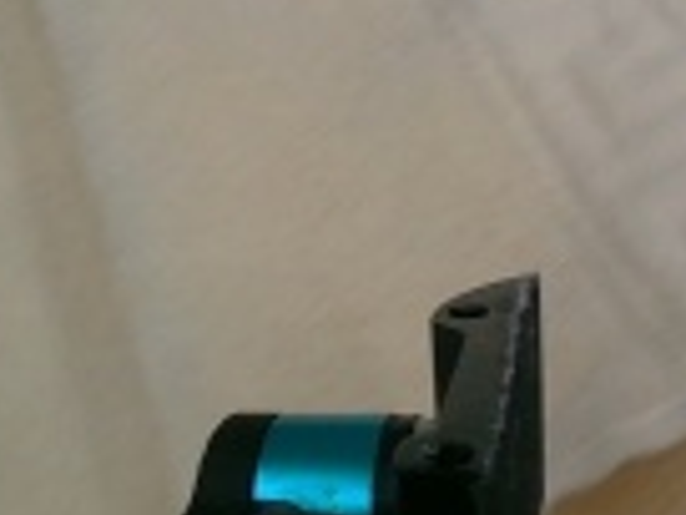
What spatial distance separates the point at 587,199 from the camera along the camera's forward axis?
176 millimetres

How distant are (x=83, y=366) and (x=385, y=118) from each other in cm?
6.8

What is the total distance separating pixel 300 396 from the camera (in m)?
0.185

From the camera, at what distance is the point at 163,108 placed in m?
0.231

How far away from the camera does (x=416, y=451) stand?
3.00 inches

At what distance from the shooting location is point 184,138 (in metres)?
0.225

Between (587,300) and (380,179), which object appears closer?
(587,300)

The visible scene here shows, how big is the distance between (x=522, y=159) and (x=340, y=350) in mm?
44

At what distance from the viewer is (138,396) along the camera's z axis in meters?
0.196

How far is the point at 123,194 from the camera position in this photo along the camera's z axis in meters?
0.222

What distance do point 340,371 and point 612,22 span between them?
0.257 feet

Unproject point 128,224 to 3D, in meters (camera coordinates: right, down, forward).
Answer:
(-0.038, -0.006, 0.217)

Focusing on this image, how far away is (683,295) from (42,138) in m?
0.137

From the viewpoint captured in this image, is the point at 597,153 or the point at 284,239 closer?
the point at 597,153

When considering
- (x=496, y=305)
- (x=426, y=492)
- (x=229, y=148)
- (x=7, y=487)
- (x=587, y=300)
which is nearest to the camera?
(x=426, y=492)

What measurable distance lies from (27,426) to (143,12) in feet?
0.313

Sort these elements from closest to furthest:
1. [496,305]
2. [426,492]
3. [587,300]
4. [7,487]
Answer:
[426,492] → [496,305] → [587,300] → [7,487]

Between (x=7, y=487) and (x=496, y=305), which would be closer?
(x=496, y=305)

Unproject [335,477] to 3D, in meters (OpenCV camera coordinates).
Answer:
(0.000, 0.016, 0.081)

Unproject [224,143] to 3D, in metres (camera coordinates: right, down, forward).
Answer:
(-0.021, -0.021, 0.221)

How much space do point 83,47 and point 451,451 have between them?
7.48 inches

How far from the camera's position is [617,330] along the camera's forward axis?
169mm

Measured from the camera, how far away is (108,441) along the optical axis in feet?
0.630
